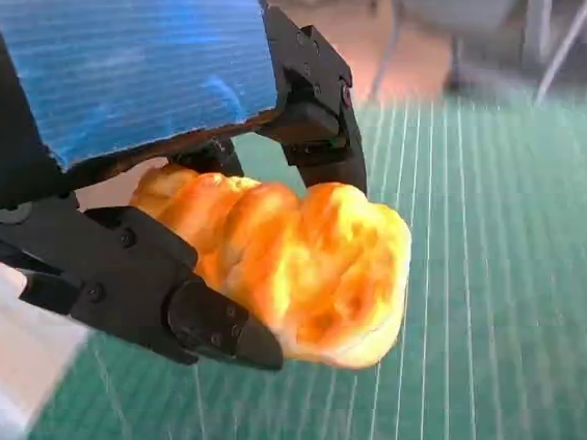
Q: Say whether the green mat at x=497, y=289 is located less than 40 cm from the camera that shot this. Reply YES or NO.
A: YES
Q: What distance separates pixel x=376, y=193 from the camera (centimeters)? Use a full sentence.
A: Seen from the camera, pixel x=376, y=193 lies at a depth of 28.3 cm.
Q: What is the distance between the green mat at x=497, y=289 and pixel x=464, y=391, measured point to point (centimeters)? Use a full sentence.
A: Measured in 3D, the distance from the green mat at x=497, y=289 to pixel x=464, y=391 is 6.2 cm.
